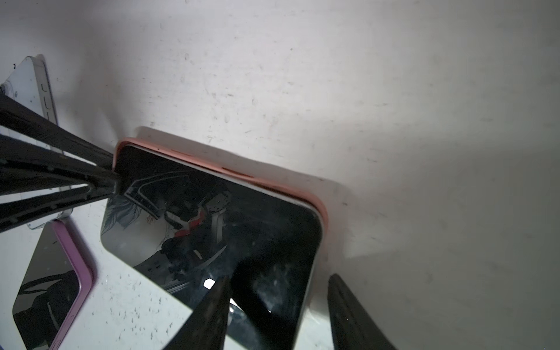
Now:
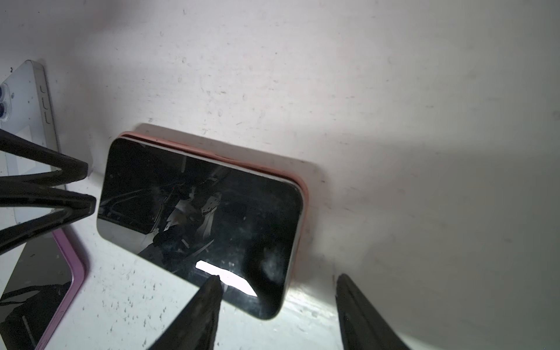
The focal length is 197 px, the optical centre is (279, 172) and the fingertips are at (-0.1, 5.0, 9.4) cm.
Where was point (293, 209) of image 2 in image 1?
[311, 237]
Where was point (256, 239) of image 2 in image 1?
[266, 269]
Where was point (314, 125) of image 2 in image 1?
[336, 137]
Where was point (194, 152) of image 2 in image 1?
[199, 165]
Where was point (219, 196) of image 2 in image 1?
[227, 215]
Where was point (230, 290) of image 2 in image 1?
[235, 324]
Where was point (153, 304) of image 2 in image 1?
[159, 318]
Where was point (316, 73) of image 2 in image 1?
[339, 73]
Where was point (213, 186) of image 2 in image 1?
[220, 202]
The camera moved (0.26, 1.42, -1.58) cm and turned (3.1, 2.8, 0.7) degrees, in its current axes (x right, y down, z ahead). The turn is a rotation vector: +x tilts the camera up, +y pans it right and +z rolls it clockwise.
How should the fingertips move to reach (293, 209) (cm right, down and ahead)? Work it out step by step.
Same point in image 1: (311, 237)
Lens distortion: small
With the camera's turn undone = (311, 237) rotated by (-3.1, -2.8, -0.7) degrees = (303, 248)
Shift in y = 248 - 209 = 39 px
Pixels from centre = 248 - 172 = 76 px
Depth = (focal length * move down - pixels from centre * move ahead) / shift = (197 * 1.42 - 76 * (-1.58)) / 39 = (279.74 - (-120.08)) / 39 = 399.82 / 39 = 10.3 cm
Right of the camera ≈ 0.8 cm
Down from the camera ≈ 1.8 cm
From the fingertips = (right, down, depth) - fingertips = (0.8, 1.8, 10.3) - (-0.1, 5.0, 9.4) = (0.9, -3.2, 0.9) cm
If I closed now, would that point be between the fingertips? no
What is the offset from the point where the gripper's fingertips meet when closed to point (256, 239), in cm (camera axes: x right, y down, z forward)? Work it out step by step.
Same point in image 1: (266, 269)
Lens distortion: small
With the camera's turn undone = (266, 269) rotated by (-3.1, -2.8, -0.7) degrees = (257, 283)
Shift in y = 283 - 239 = 44 px
Pixels from centre = 283 - 172 = 111 px
Depth = (focal length * move down - pixels from centre * move ahead) / shift = (197 * 1.42 - 111 * (-1.58)) / 44 = (279.74 - (-175.38)) / 44 = 455.12 / 44 = 10.3 cm
Right of the camera ≈ -1.2 cm
Down from the camera ≈ 3.3 cm
From the fingertips = (right, down, depth) - fingertips = (-1.2, 3.3, 10.3) - (-0.1, 5.0, 9.4) = (-1.1, -1.7, 0.9) cm
If I closed now, would that point be between the fingertips? no
